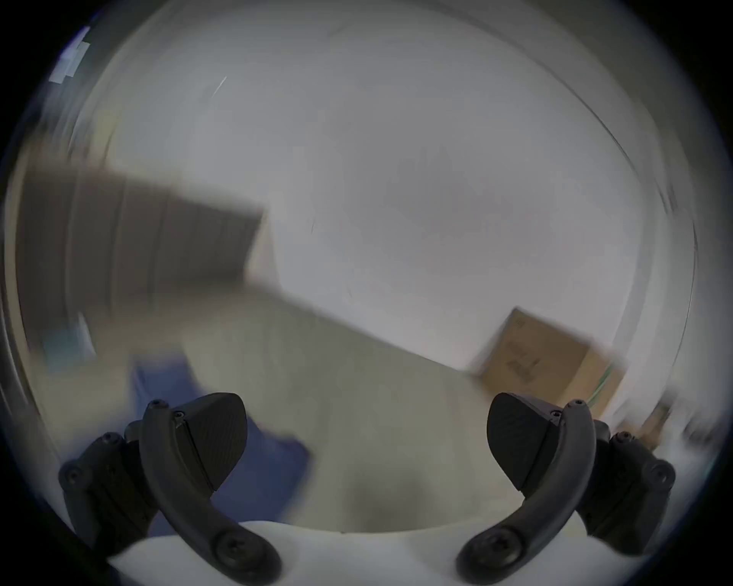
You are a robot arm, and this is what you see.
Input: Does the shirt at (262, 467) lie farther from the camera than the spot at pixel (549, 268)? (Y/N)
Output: N
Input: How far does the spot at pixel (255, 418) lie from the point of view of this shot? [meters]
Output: Estimated at 0.391 m.
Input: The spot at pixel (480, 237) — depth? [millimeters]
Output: Estimated at 1049 mm.
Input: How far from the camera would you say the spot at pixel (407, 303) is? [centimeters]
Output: It's 112.7 cm away.
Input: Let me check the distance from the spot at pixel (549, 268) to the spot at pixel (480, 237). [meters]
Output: approx 0.555 m
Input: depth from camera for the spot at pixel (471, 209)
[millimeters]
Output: It's 1026 mm away.
